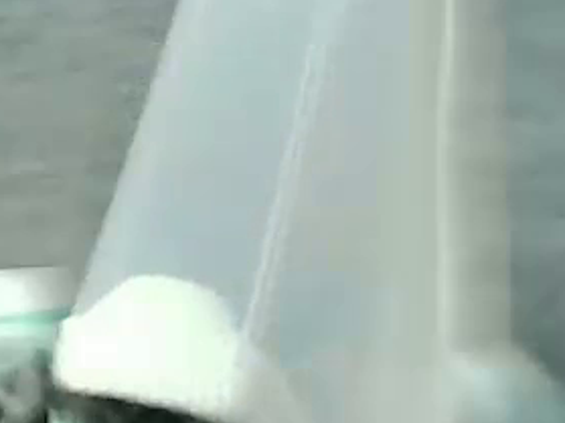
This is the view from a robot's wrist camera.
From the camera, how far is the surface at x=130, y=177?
The surface at x=130, y=177 sits about 258 mm away.
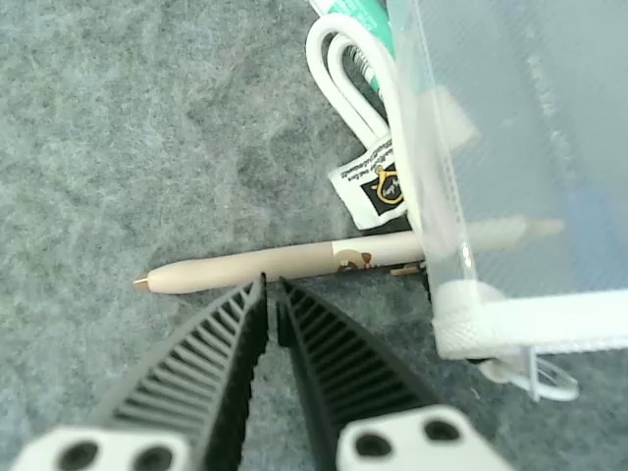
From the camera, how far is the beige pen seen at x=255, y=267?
The beige pen seen at x=255, y=267 sits about 148 mm away.
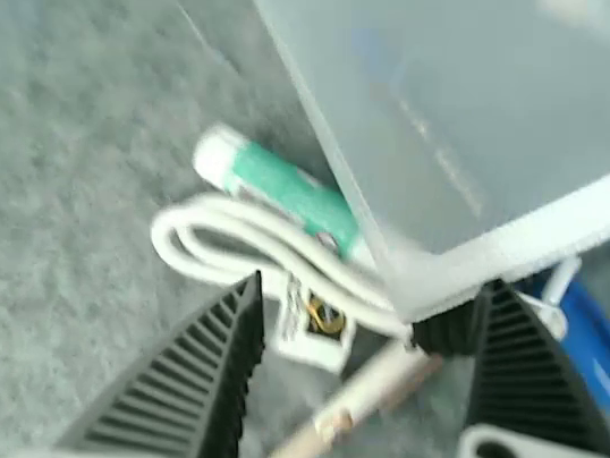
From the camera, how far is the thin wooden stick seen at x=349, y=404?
The thin wooden stick seen at x=349, y=404 sits about 171 mm away.
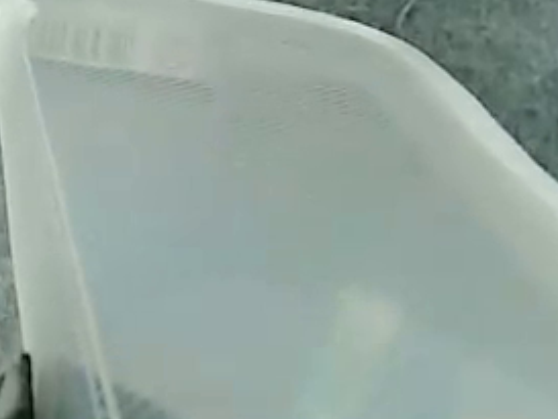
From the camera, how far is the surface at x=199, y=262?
The surface at x=199, y=262 sits about 249 mm away.
